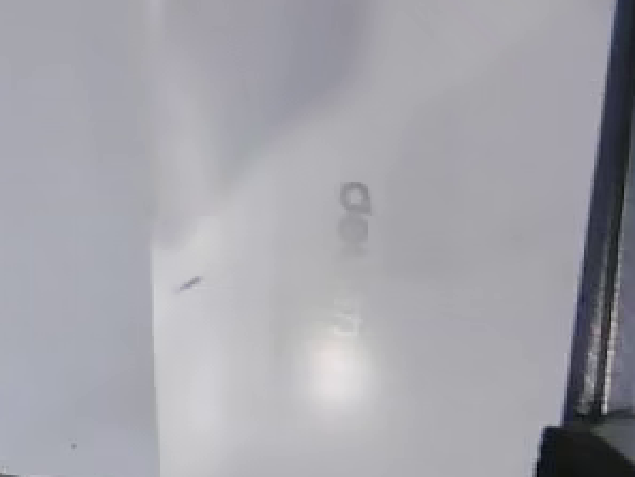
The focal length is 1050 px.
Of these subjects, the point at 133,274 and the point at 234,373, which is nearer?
the point at 234,373

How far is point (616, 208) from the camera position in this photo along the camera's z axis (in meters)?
0.168

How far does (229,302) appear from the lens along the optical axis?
0.150 metres

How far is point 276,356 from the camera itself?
15.1 centimetres

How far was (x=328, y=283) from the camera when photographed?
0.146 metres

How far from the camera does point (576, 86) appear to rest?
13.4 cm

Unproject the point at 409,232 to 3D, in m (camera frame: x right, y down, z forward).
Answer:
(0.012, -0.001, 0.141)

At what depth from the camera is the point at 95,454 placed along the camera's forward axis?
20.4 cm

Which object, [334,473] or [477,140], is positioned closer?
[477,140]

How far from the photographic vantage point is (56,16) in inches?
7.22

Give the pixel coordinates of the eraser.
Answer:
(394, 191)

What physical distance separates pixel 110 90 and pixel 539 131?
83 mm

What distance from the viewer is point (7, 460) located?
208mm

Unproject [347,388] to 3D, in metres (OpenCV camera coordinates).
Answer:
(0.004, 0.022, 0.151)

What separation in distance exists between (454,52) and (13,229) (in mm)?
100

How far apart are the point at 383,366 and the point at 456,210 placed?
0.025 m

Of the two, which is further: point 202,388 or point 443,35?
point 202,388
